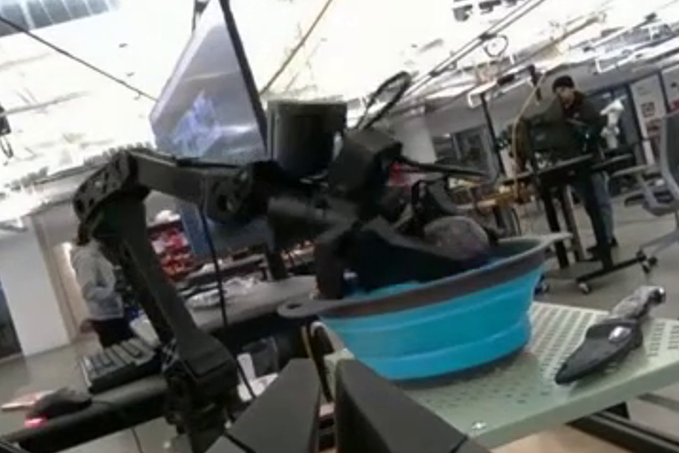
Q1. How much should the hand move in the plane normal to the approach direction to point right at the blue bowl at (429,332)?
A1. right: 3.9in / down: 5.1in

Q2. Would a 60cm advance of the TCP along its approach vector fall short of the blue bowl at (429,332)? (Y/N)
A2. N

